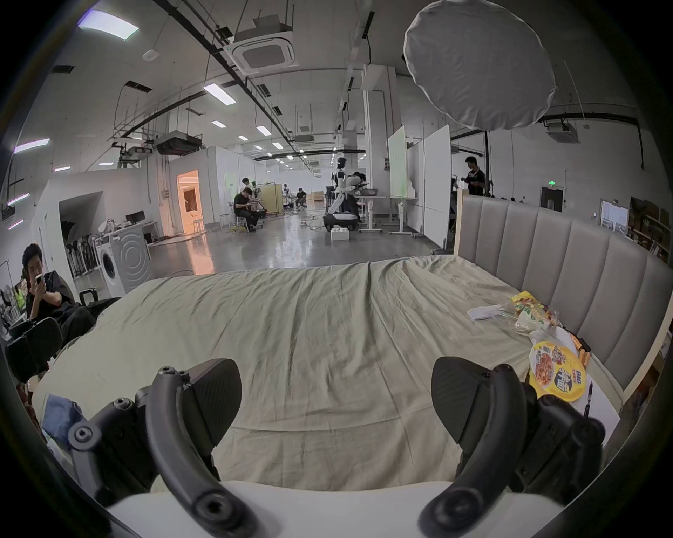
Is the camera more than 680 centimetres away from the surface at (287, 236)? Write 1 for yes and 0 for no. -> 0
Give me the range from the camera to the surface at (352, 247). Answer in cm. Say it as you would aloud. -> Three hundred four centimetres.
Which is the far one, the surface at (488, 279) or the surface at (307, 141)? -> The surface at (307, 141).
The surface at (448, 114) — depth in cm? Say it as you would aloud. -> Seventy-eight centimetres.
